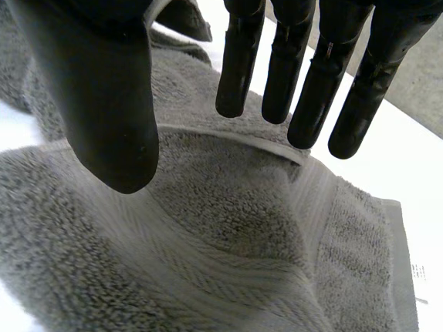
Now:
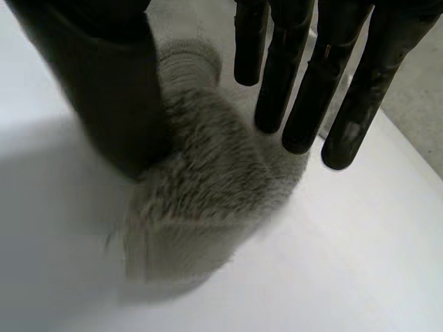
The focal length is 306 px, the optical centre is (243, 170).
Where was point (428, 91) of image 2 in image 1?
out of view
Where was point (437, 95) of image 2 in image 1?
out of view
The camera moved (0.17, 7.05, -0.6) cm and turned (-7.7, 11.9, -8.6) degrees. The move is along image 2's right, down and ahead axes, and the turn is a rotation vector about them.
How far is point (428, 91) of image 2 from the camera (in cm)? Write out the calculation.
Match in image 1: out of view, so can't triangulate
Estimated depth ≈ 60.9 cm
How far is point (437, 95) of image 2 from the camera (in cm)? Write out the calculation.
Match in image 1: out of view, so can't triangulate
Estimated depth ≈ 60.3 cm
